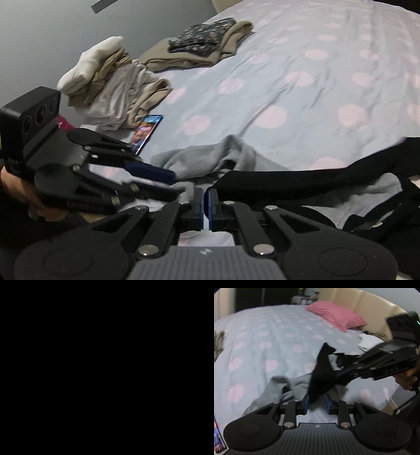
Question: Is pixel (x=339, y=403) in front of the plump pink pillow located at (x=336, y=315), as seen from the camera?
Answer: yes

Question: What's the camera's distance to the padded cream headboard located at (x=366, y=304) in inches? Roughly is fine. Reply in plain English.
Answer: The padded cream headboard located at (x=366, y=304) sits about 32 inches away.

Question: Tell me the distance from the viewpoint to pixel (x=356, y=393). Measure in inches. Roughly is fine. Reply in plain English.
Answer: 14 inches from the camera.

